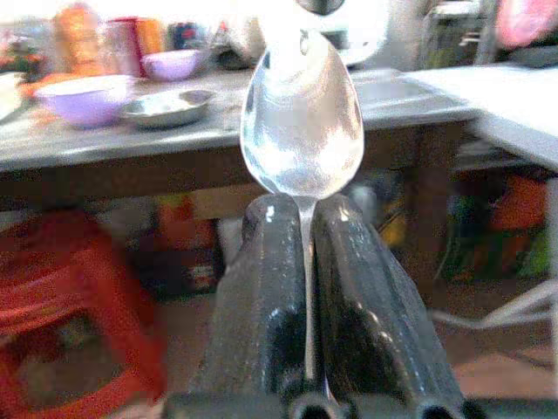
how far away is the point at (320, 250) from the camera in this shot
Report lengths in cm. Digits only. -> 7.7
Is it the metal spoon seen at (302, 121) or the point at (15, 53) that's closer to the camera? -> metal spoon seen at (302, 121)
Can you tell how far the point at (225, 24) is from the camera (cm)? Digits only. -> 97.7
